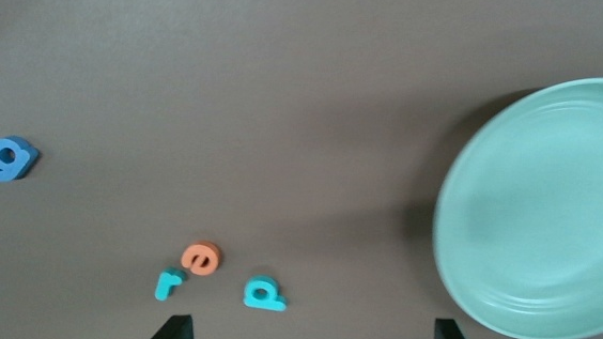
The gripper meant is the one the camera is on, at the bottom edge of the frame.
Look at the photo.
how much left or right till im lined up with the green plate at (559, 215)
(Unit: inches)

6.8 in to the right

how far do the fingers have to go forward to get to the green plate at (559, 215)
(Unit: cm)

~14.6 cm

